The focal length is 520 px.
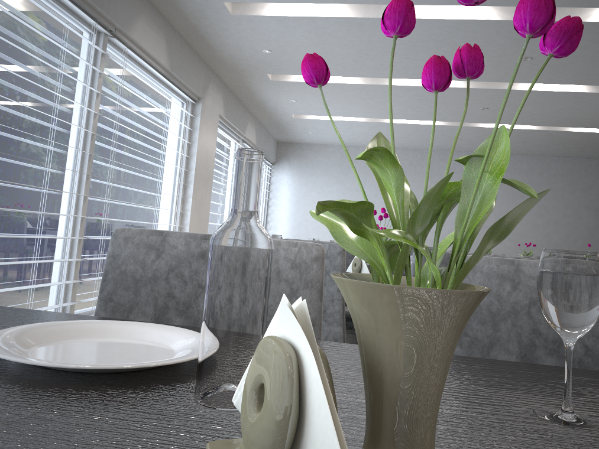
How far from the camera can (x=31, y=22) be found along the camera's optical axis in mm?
2871

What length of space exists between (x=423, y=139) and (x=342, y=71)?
3454mm

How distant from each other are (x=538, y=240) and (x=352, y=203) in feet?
31.2

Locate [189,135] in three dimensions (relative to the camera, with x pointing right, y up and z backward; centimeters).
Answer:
(-112, 91, -528)

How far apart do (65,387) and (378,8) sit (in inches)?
158

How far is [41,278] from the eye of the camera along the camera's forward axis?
3.23 meters

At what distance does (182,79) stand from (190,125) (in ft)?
2.11

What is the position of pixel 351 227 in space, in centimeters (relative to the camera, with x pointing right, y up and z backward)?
(3, 0, -29)

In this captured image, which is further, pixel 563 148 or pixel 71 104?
pixel 563 148

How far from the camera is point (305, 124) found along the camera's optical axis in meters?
7.92

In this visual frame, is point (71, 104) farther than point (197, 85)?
No

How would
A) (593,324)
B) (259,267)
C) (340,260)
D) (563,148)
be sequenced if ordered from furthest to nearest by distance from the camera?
(563,148) > (340,260) > (593,324) > (259,267)

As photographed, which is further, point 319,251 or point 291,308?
point 319,251

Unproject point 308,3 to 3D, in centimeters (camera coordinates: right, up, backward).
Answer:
(7, 174, -399)

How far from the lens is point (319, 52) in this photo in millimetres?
4770

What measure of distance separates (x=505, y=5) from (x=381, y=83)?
2.13 metres

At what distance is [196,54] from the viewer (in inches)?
197

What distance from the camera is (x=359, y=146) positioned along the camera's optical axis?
9.34 m

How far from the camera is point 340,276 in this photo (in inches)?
12.2

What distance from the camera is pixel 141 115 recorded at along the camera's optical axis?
13.4ft

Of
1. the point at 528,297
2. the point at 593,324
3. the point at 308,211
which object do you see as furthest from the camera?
the point at 308,211

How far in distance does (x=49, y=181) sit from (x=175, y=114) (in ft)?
6.78

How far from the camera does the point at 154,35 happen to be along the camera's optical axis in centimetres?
405
